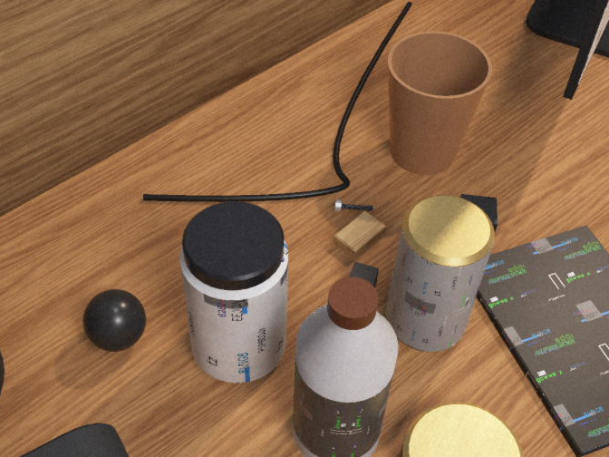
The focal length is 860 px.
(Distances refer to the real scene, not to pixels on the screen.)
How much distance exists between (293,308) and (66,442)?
1.402 feet

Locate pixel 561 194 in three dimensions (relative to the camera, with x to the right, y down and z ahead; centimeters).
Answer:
(23.9, -3.2, 80.4)

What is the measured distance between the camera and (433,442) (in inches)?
23.74

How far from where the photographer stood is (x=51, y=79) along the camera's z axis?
1.05 metres

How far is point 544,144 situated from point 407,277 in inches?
11.49

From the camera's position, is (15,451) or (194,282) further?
(15,451)

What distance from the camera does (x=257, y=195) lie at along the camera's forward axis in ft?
2.57

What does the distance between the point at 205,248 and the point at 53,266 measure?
8.59 inches

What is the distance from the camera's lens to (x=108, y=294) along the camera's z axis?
0.66 m

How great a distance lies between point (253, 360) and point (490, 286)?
21.7cm

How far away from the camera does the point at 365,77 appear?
2.931ft

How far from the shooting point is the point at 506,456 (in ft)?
1.96

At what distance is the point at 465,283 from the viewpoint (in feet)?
2.03

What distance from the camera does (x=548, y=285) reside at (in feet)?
2.38

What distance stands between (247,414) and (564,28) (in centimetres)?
57.1

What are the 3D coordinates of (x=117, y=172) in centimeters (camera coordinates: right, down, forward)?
(-17.7, -5.3, 80.5)

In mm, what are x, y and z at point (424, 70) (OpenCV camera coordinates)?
(112, -148, 804)

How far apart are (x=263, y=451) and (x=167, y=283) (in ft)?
0.57

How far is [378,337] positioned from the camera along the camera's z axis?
0.53m
